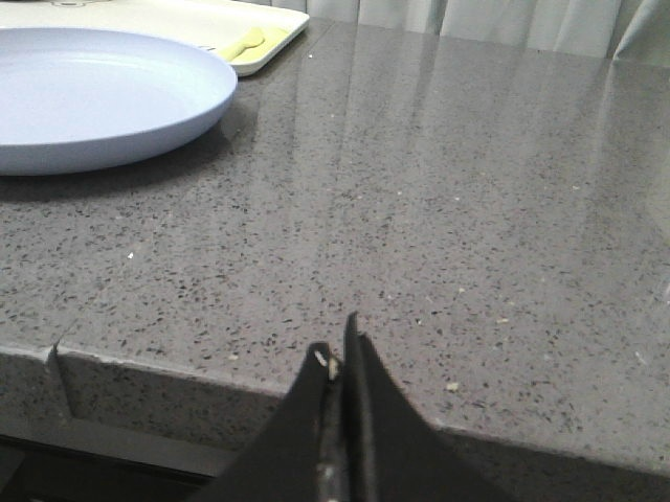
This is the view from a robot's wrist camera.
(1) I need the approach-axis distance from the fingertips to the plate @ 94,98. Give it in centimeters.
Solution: 28.6
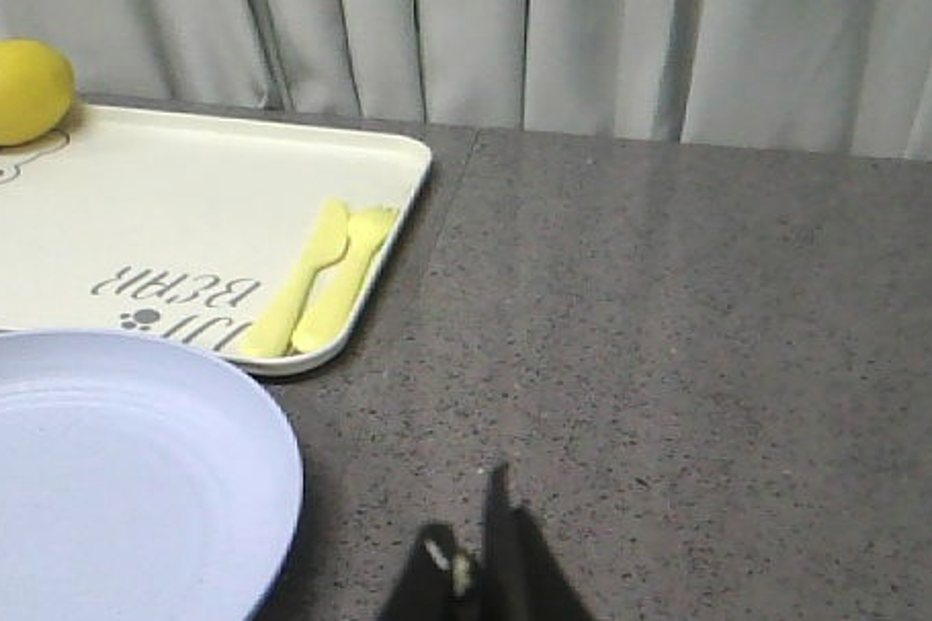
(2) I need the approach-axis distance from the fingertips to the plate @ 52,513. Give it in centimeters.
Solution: 25.0
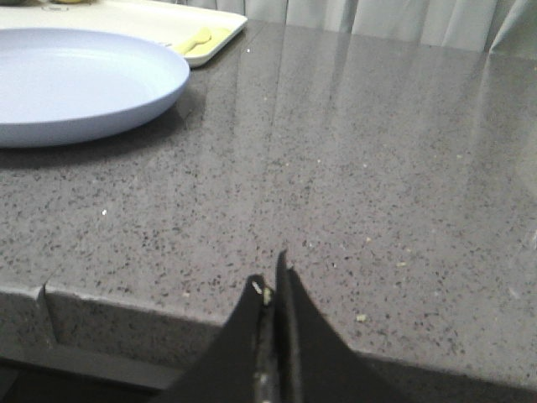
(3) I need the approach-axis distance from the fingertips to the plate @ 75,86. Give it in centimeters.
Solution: 28.5
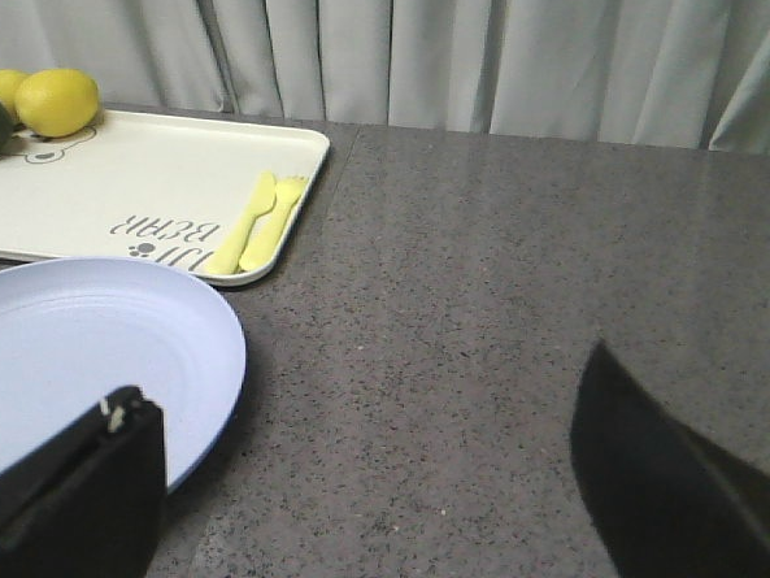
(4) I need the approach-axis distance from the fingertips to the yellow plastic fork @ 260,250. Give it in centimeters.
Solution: 35.9
